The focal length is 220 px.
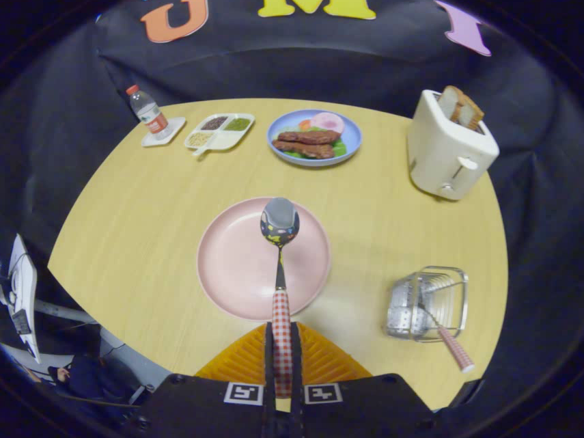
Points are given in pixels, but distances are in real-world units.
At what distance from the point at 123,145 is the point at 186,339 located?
2.312 feet

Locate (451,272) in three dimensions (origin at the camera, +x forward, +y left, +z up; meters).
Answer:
(0.285, -0.266, -0.097)

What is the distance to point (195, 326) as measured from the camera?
0.27 meters

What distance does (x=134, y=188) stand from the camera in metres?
0.42

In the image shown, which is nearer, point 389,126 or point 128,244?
point 128,244

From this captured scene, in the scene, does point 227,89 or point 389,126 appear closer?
point 389,126

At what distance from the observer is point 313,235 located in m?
0.33

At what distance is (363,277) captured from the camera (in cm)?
30.0

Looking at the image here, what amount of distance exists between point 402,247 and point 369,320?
0.14 meters

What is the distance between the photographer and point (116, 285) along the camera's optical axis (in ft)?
0.97

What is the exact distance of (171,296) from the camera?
0.29 metres

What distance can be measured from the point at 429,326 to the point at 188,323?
36.2 centimetres

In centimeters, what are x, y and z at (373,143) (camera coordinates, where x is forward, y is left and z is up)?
(46.3, -19.0, 20.6)

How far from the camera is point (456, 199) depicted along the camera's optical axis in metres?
0.35

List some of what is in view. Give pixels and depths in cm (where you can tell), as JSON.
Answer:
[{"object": "divided tray", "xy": [220, 130], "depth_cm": 47.0}, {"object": "empty pink plate", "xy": [228, 268], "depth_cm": 31.1}, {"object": "wire cutlery holder", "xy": [429, 302]}, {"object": "white toaster", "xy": [447, 152], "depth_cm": 27.1}, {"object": "water bottle", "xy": [148, 112]}]

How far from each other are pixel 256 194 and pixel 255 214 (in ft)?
0.17

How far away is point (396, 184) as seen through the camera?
39.6 centimetres

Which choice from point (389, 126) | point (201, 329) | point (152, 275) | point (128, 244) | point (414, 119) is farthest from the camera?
point (389, 126)
